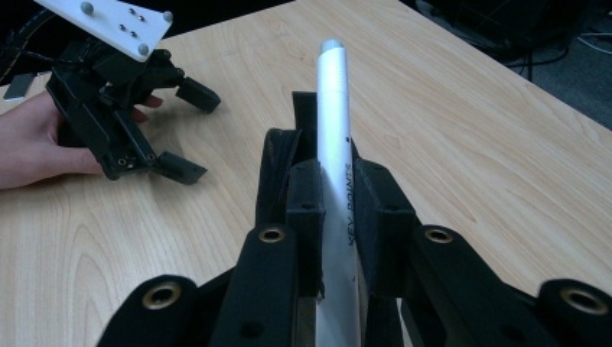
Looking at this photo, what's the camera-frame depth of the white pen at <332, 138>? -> It's about 0.115 meters away.
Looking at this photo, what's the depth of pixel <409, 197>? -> It's about 0.267 meters away.
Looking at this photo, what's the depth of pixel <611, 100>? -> It's about 1.192 meters away.
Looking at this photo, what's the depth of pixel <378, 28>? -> It's about 0.433 meters away.
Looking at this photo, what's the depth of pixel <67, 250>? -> It's about 0.244 meters away.
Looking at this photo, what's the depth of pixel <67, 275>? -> It's about 0.233 meters away.
